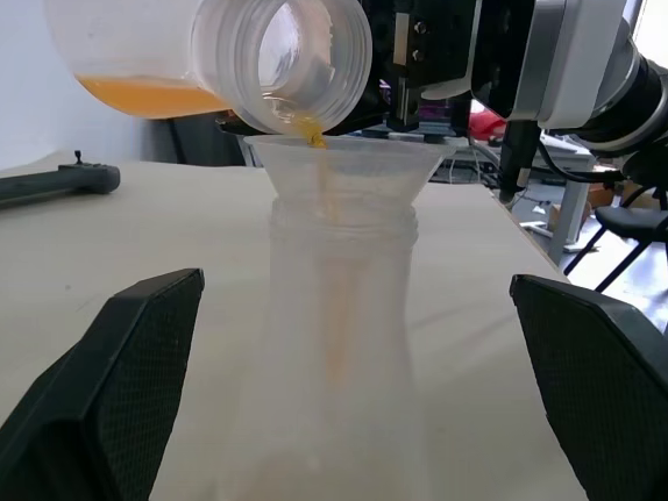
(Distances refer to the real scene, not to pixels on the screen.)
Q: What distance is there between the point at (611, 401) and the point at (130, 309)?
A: Just about 7.3 cm.
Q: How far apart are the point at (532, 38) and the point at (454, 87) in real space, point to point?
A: Around 3.0 cm.
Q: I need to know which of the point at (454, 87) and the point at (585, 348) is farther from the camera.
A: I'd go with the point at (454, 87).
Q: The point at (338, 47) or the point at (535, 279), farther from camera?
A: The point at (338, 47) is more distant.
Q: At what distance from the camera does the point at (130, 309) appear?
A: Looks like 7.0 cm.
